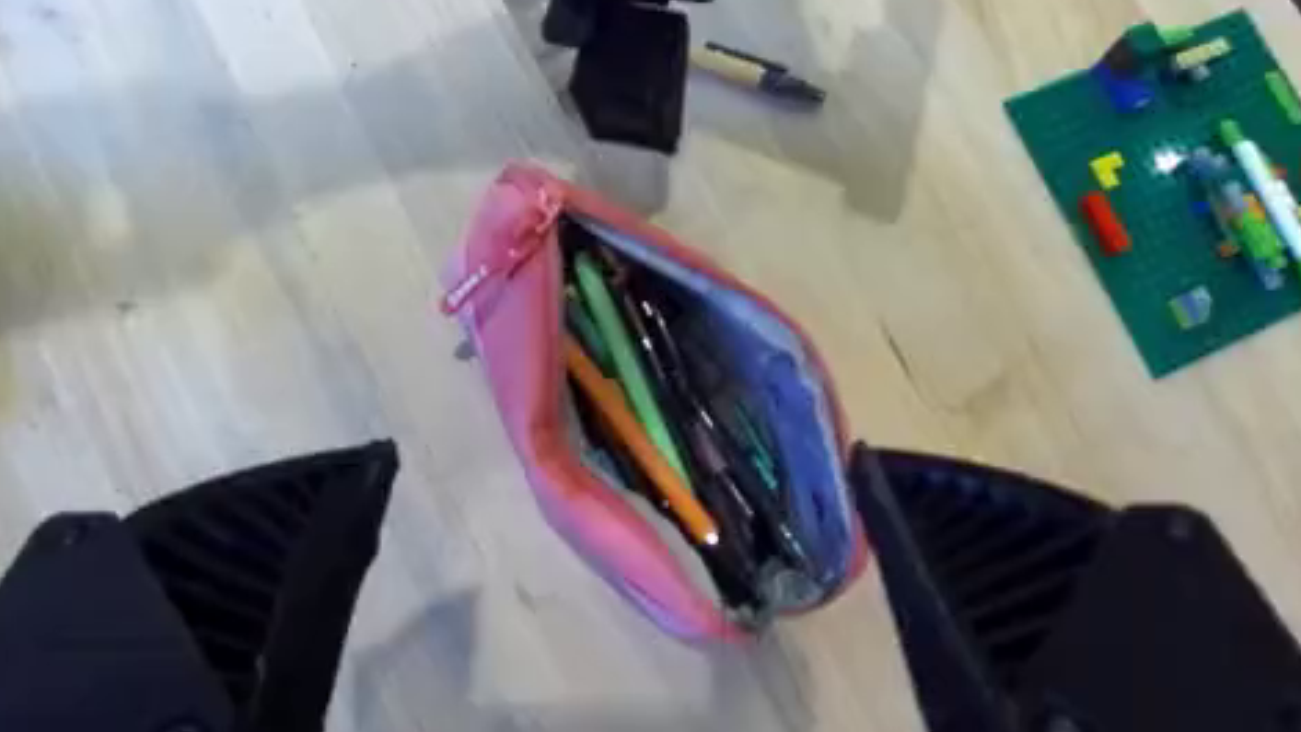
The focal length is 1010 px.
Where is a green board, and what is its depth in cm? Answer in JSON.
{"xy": [1073, 122], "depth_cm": 52.6}
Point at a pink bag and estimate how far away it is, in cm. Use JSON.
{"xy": [506, 269], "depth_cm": 39.3}
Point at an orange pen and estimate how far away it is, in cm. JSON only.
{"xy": [606, 393], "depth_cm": 42.3}
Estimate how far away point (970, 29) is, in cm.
53.7
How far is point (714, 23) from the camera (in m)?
0.519
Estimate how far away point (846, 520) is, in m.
0.380
